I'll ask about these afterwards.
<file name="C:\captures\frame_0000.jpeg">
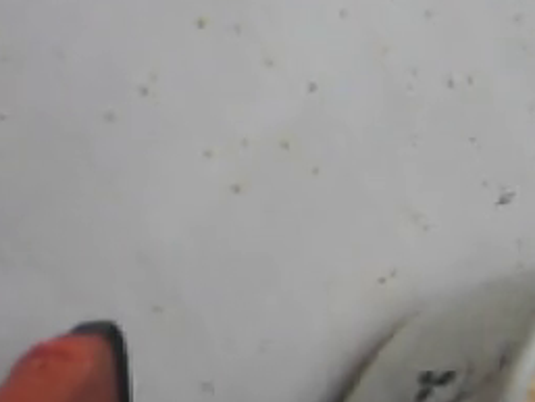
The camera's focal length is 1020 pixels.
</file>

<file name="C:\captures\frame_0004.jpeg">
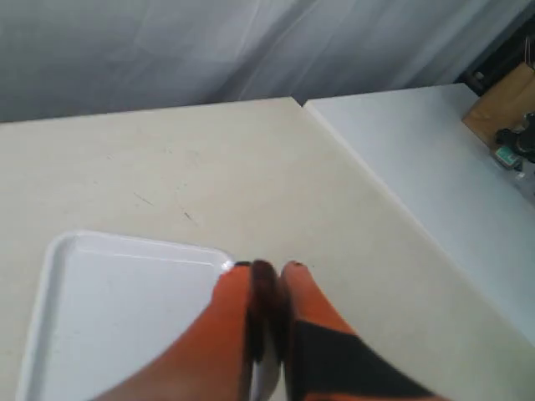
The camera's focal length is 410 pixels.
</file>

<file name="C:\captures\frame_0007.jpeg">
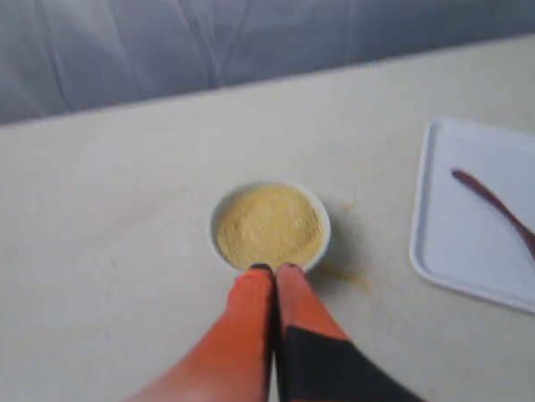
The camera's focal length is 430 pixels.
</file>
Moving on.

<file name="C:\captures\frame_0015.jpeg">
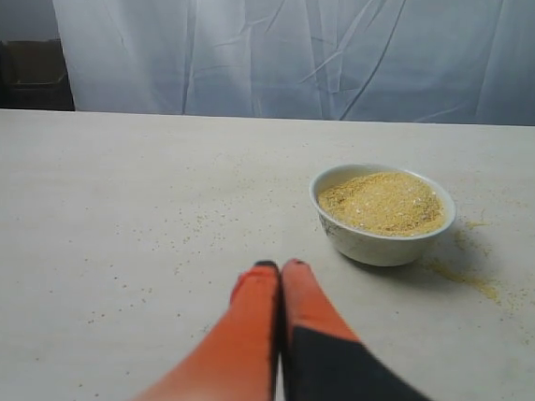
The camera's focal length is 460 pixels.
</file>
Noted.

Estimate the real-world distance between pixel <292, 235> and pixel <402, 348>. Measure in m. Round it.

0.15

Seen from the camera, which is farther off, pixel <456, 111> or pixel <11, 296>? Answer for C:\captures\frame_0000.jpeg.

pixel <456, 111>

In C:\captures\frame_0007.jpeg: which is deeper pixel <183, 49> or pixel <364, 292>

pixel <183, 49>

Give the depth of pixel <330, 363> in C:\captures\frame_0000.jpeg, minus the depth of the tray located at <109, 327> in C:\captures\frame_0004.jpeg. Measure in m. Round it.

-0.15

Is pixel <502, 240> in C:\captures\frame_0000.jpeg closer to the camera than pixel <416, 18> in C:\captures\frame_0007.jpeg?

yes

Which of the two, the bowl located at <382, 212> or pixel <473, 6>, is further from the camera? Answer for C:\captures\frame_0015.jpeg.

pixel <473, 6>

